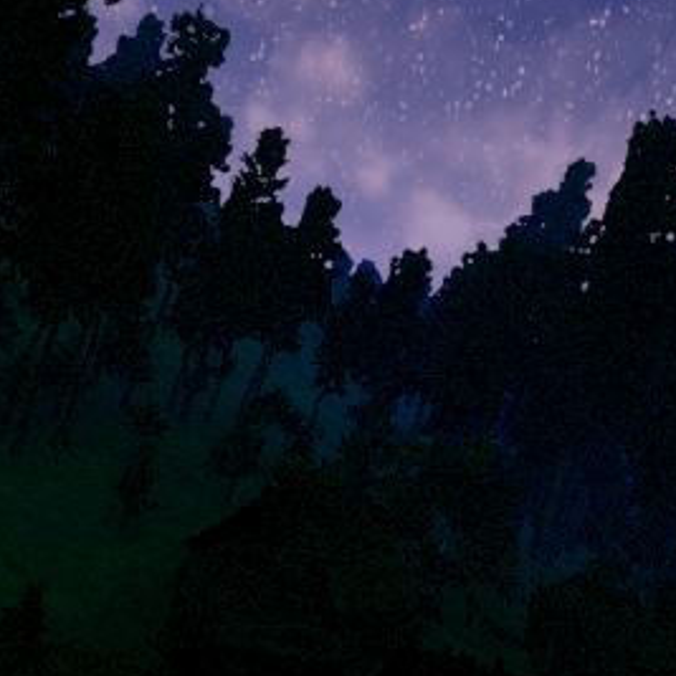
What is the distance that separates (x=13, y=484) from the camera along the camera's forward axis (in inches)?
2158

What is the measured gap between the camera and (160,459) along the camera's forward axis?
247 ft

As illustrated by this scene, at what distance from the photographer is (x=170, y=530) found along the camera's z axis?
5909cm

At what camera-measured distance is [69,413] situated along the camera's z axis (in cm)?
6884

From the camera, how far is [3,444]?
203 ft
